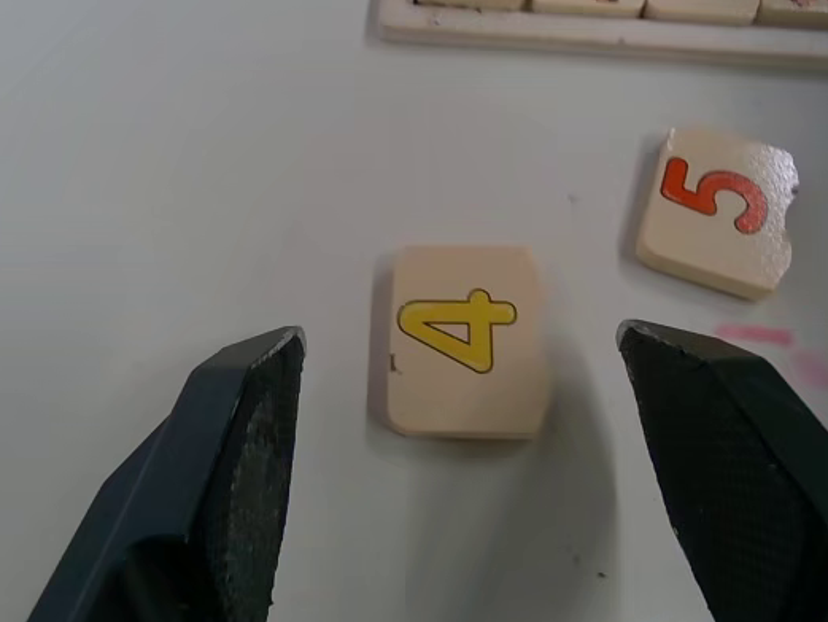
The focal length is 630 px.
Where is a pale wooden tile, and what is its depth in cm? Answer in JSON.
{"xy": [720, 193], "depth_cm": 12.7}
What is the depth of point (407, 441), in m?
0.105
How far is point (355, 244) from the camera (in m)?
0.122
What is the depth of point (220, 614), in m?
0.059
